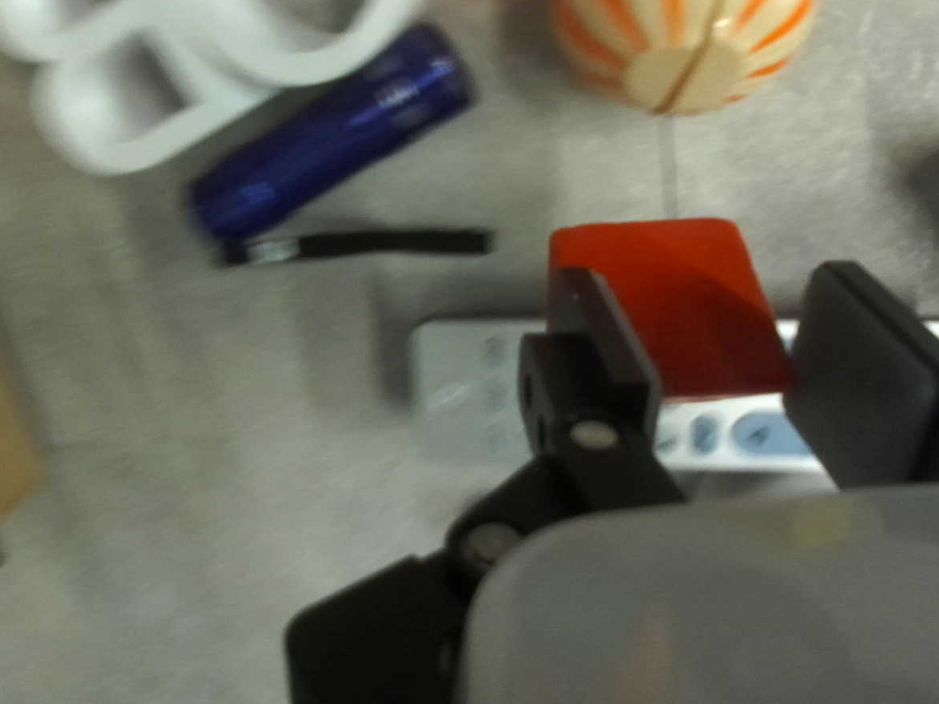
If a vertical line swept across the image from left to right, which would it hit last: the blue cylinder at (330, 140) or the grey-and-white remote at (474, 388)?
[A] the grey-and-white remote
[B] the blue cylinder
[A]
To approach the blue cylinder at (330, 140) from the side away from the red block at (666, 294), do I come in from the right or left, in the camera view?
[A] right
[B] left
[B]
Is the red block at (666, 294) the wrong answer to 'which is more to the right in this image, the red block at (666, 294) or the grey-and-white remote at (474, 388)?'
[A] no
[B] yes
[A]
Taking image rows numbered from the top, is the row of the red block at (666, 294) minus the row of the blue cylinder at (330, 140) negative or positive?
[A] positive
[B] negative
[A]
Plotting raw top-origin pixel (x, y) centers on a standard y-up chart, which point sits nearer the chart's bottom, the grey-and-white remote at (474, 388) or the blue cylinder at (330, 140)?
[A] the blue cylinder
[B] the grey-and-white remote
[A]
